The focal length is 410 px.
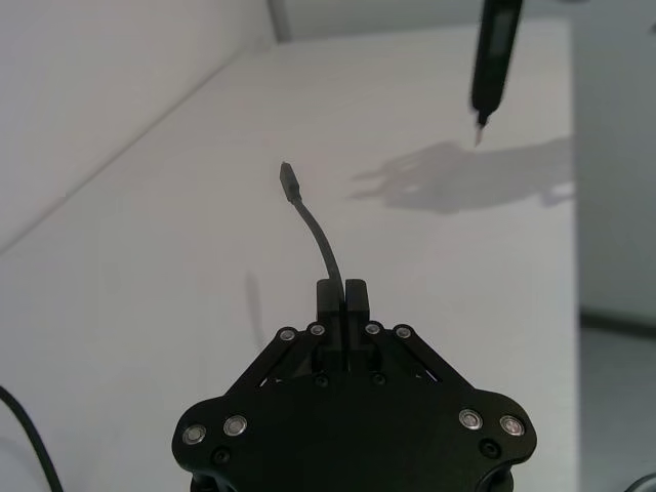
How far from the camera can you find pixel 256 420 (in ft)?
0.342

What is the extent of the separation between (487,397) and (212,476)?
0.074 meters

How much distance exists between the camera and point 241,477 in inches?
3.59

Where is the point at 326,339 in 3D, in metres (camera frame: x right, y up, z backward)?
(0.000, -0.034, -0.150)

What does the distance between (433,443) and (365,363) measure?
0.048 m

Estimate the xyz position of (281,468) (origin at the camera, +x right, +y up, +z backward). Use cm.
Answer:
(-1.1, -5.1, -9.3)

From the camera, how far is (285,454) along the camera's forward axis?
0.096m

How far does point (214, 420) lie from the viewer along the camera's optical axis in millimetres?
104

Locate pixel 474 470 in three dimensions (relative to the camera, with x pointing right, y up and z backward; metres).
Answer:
(0.034, -0.051, -0.092)

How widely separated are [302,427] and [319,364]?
0.045 metres

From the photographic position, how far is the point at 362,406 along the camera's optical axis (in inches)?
4.25

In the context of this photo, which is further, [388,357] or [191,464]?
[388,357]

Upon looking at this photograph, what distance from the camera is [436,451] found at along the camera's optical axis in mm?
96

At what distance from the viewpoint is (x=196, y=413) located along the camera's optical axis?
106mm

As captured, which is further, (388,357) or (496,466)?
(388,357)

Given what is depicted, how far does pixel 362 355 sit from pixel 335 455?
5.2cm

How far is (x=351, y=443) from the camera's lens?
0.099 metres

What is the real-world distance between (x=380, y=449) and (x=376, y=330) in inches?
2.25

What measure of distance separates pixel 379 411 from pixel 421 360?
37mm

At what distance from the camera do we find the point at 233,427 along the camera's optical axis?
0.103 m
